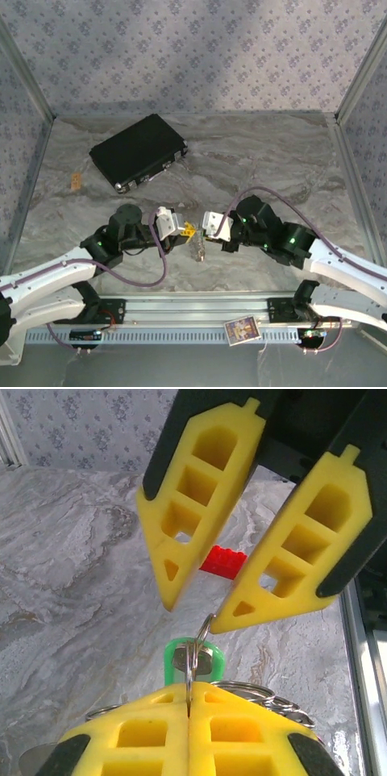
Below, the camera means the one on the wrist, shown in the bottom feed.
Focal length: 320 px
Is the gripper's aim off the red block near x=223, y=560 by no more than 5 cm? no
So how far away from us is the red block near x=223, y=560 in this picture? 39.2 cm
